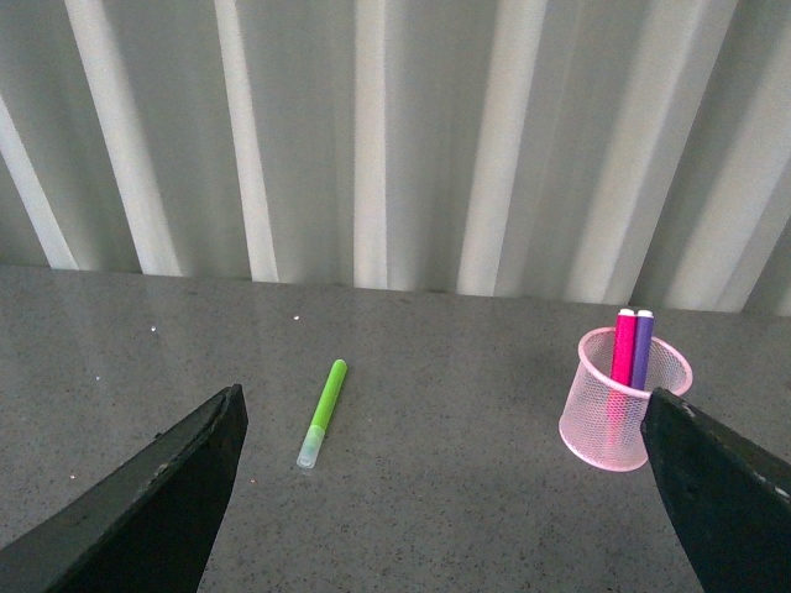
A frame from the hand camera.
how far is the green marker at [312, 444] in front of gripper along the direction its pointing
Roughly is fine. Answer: Roughly 9 inches.
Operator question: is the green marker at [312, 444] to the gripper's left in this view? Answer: Yes
